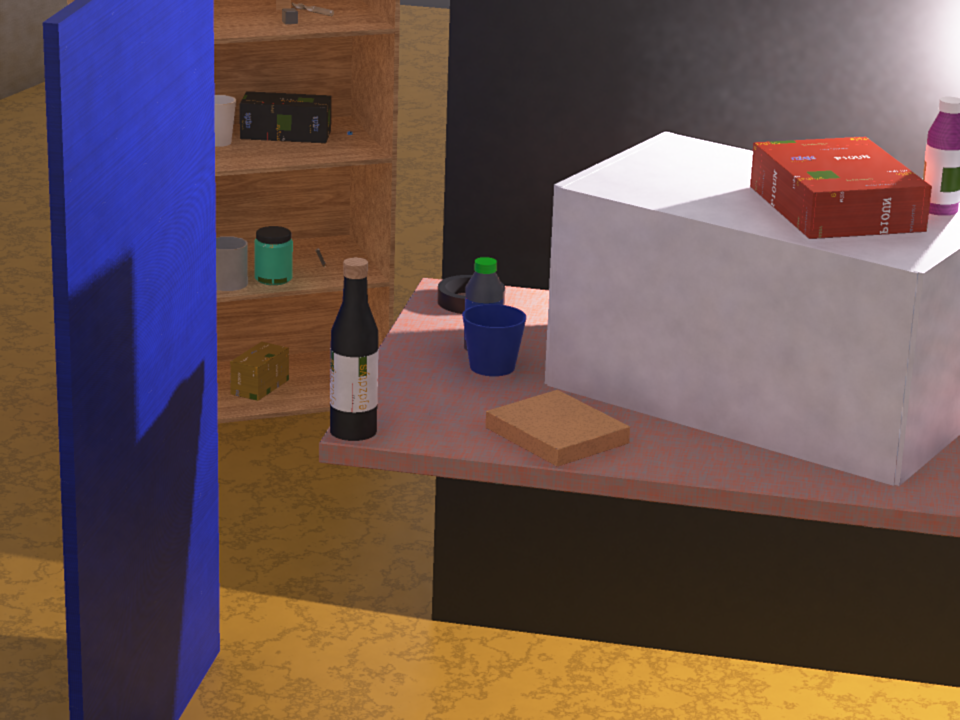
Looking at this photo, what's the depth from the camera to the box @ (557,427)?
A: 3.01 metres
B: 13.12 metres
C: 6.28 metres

A: 3.01 metres

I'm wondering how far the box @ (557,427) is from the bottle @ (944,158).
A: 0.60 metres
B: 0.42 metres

A: 0.60 metres

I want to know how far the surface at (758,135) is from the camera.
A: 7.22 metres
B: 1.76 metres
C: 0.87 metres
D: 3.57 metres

D: 3.57 metres

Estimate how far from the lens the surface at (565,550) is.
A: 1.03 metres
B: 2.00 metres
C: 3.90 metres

C: 3.90 metres

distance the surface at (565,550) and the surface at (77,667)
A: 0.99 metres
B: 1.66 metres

A: 0.99 metres

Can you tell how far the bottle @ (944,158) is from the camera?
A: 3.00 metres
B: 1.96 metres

A: 3.00 metres

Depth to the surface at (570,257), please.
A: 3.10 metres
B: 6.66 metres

A: 3.10 metres

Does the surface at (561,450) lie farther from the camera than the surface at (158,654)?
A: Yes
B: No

B: No

